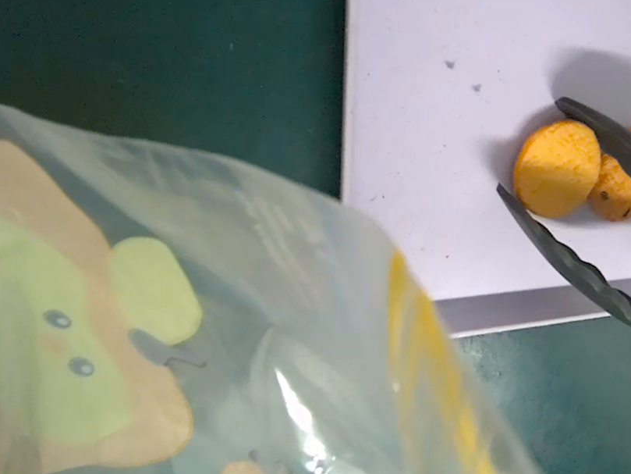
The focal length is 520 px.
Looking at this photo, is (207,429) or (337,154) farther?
(207,429)

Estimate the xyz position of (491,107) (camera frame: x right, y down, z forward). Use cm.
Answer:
(7.2, -5.0, 20.3)

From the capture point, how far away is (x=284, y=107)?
193mm

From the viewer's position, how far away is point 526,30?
0.640 feet

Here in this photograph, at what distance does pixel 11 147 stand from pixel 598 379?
28.2cm

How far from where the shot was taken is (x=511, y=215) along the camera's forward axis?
222mm

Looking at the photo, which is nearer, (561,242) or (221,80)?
(221,80)

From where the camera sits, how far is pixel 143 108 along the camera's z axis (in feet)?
0.611

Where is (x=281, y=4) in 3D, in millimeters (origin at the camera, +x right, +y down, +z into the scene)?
(-9, -73, 182)

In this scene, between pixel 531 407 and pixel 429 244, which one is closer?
pixel 429 244

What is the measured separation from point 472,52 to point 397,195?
6.0cm

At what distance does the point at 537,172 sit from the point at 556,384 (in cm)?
12.0

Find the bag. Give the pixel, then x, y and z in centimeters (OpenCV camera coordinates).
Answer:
(93,311), at (-7.2, 2.4, 19.8)

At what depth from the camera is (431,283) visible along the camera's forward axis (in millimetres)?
226

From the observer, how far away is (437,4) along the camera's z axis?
18.7 centimetres

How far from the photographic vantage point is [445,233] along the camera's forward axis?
219 millimetres

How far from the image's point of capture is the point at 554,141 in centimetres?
20.7

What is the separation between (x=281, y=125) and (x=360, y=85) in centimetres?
3.1
